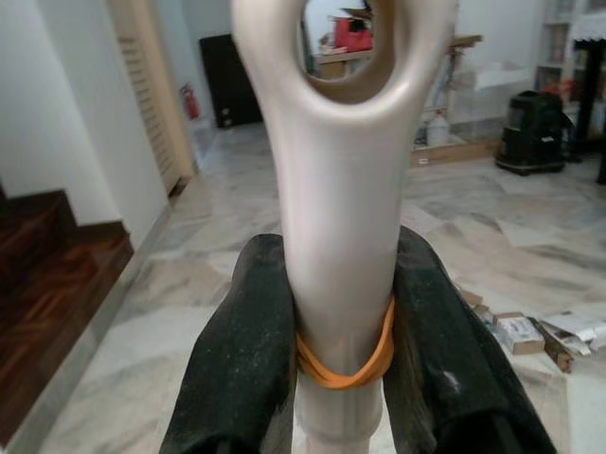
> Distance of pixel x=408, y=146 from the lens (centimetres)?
6.3 cm.
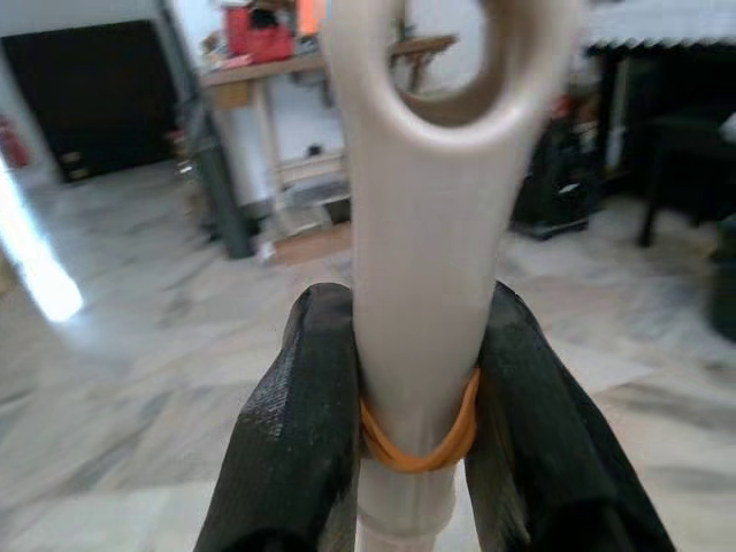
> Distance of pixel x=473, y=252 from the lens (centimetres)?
6.2 cm.
